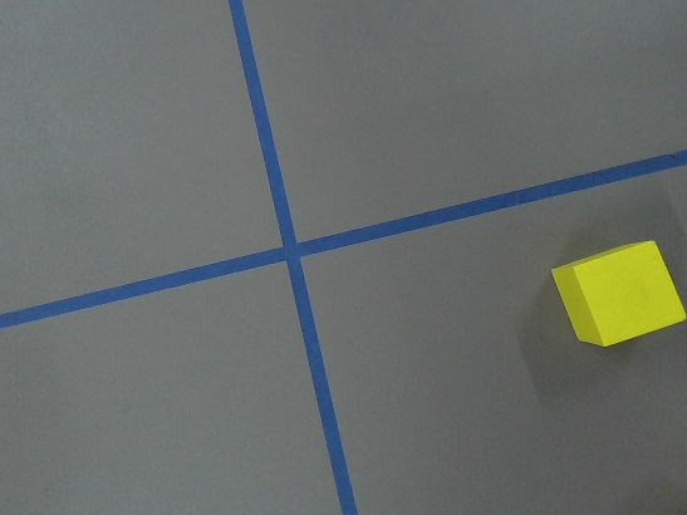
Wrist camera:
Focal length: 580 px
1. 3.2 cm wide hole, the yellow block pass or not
No.
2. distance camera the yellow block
34.3 cm.
